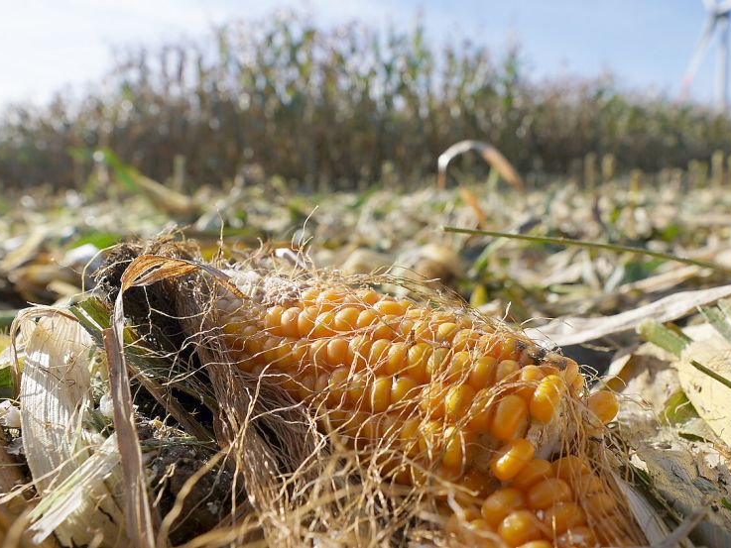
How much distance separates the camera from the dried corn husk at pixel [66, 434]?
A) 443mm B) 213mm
B) 213mm
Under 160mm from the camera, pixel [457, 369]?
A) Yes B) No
B) No
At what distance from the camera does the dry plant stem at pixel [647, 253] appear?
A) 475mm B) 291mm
B) 291mm
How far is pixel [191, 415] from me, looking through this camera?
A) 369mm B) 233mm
B) 233mm
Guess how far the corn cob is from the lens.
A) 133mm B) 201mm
B) 201mm
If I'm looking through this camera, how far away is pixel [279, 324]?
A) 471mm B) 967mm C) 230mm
C) 230mm
